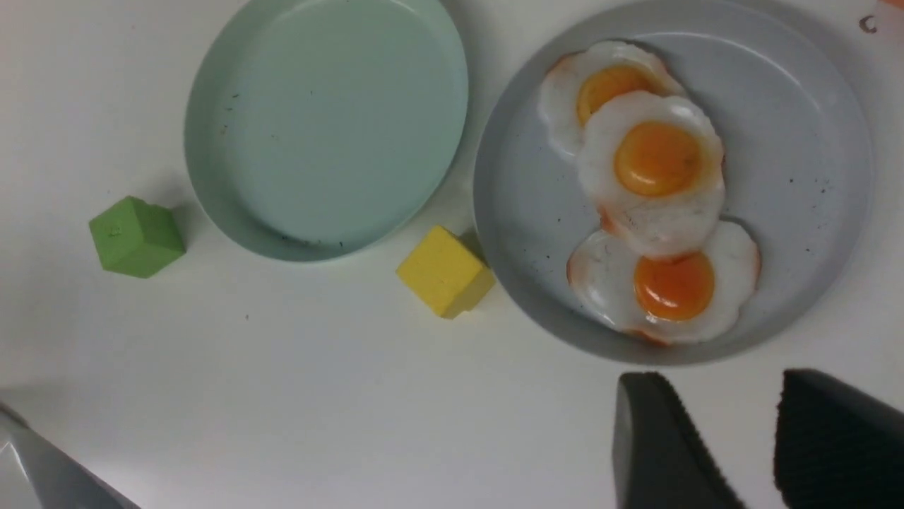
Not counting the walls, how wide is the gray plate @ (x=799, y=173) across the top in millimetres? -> 182
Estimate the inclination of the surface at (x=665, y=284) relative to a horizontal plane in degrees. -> 4
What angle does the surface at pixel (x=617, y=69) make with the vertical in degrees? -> 73
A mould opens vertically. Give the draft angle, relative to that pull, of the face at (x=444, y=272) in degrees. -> 89
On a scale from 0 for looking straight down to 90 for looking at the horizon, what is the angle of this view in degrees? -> 21
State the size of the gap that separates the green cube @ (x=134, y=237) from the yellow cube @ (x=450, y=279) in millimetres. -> 158
